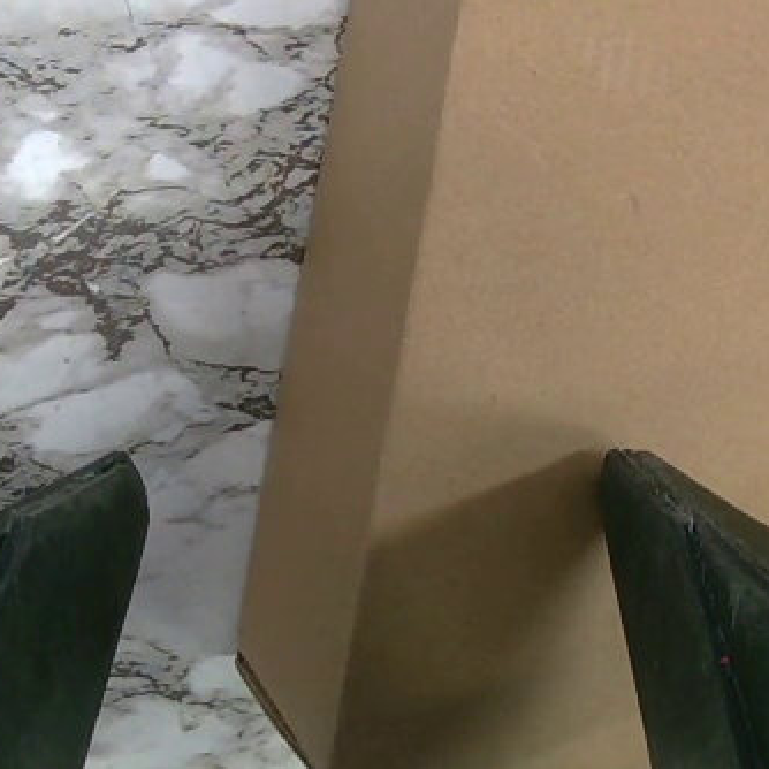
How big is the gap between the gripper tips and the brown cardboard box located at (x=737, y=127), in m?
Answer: 0.087 m.
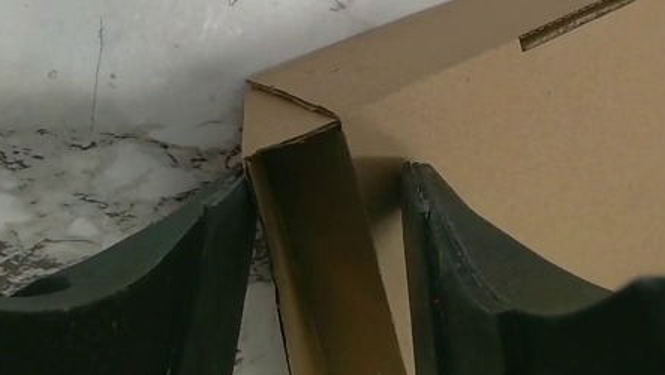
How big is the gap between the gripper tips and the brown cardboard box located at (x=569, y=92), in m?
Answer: 0.081 m.
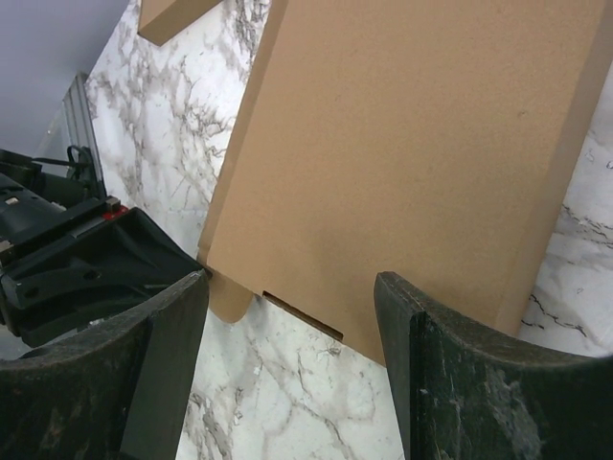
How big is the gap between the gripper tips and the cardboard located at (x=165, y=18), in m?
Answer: 0.443 m.
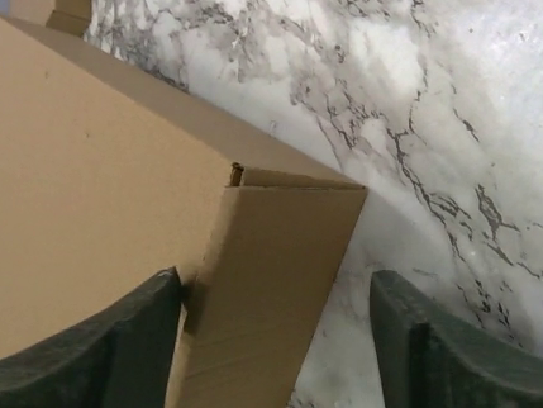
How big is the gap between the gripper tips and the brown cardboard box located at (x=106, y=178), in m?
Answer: 0.082 m.
